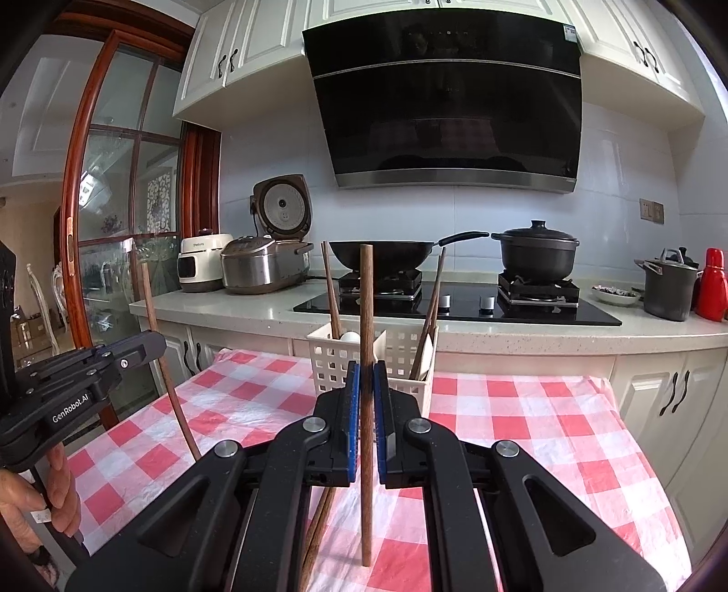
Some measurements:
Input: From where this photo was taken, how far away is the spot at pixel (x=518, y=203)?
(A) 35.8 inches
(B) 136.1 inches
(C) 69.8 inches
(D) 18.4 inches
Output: (A) 35.8 inches
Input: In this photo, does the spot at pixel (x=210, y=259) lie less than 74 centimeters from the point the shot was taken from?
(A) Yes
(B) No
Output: (B) No
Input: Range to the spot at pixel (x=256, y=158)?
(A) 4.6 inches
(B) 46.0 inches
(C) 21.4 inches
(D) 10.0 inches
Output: (B) 46.0 inches
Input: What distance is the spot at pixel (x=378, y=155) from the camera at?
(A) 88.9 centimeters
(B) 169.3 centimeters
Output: (A) 88.9 centimeters
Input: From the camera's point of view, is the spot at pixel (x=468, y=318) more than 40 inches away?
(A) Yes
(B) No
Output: (B) No
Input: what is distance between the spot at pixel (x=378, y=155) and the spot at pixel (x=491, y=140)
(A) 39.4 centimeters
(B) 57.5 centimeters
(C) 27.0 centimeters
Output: (A) 39.4 centimeters
